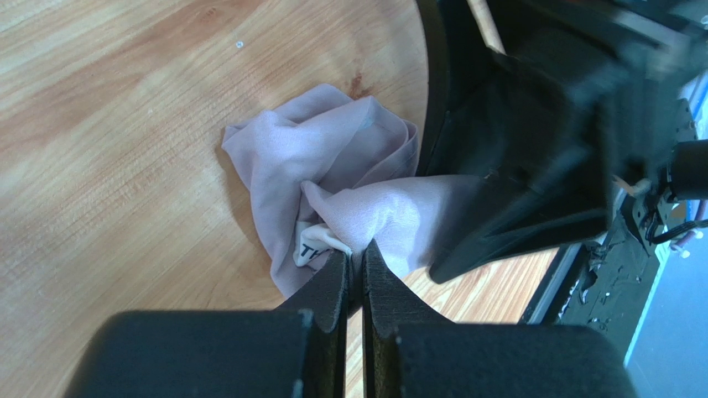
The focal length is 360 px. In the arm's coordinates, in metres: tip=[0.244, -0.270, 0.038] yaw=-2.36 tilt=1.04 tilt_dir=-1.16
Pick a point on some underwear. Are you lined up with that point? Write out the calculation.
Underwear: pixel (332, 157)
Going straight down, the gripper lands at: (324, 244)
Offset right in the picture ≈ -0.002 m
Offset up in the picture ≈ 0.041 m
Picture right, in the arm's axes = (cos(yaw), sin(yaw)) = (cos(-2.36), sin(-2.36)) = (-0.710, -0.704)
Picture up, in the arm's axes = (-sin(yaw), cos(yaw)) = (0.704, -0.710)
Move = offset right × picture right + offset up × picture up = -0.002 × (-0.710, -0.704) + 0.041 × (0.704, -0.710) = (0.030, -0.028) m
Goal = tip + move = (0.244, -0.270) + (0.030, -0.028) = (0.274, -0.298) m
Length of the move = √(0.030² + (-0.028)²) = 0.041 m
Lined up (within 0.02 m)? 0.041 ≥ 0.02, so no
